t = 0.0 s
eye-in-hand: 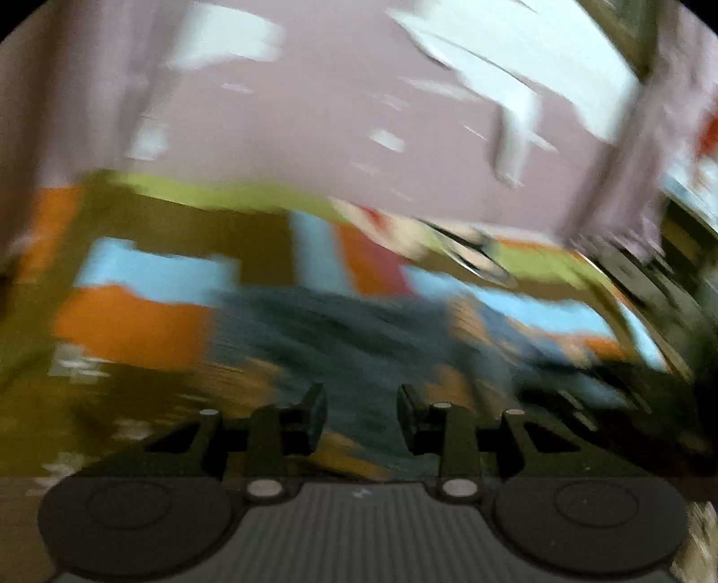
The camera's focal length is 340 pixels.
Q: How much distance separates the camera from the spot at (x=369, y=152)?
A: 443 mm
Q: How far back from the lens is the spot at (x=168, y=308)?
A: 236 mm
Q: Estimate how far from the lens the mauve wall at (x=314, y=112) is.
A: 375 mm
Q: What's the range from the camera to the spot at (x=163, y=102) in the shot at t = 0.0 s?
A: 286 mm
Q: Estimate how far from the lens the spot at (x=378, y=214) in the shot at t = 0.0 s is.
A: 448 mm
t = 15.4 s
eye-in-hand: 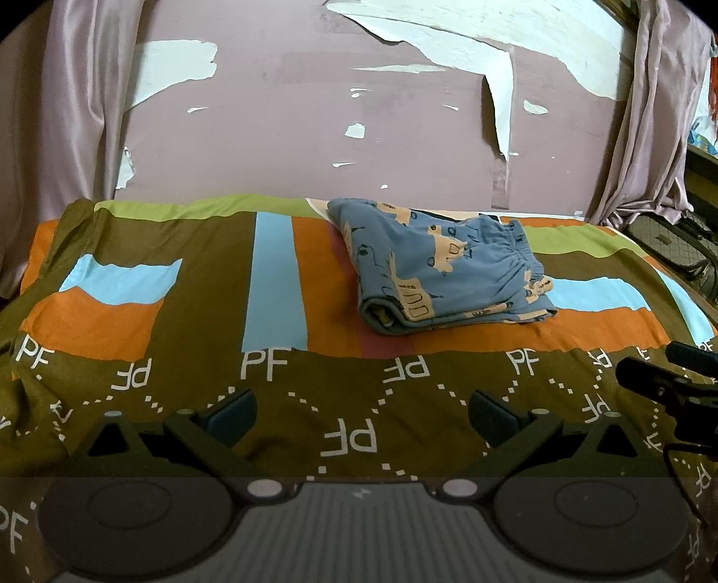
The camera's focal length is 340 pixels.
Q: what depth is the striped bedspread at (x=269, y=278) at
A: 280 mm
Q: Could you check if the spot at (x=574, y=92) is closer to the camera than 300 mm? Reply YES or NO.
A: NO
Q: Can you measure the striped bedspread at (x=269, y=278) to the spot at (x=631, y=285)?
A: 490 mm
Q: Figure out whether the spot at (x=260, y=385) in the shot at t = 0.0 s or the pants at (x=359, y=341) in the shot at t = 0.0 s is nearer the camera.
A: The spot at (x=260, y=385) in the shot at t = 0.0 s
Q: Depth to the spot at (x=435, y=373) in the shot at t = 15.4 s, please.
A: 221 mm
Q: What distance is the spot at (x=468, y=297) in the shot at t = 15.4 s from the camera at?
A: 264 mm
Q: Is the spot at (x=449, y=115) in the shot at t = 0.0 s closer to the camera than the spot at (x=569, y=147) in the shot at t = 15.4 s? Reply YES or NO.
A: YES
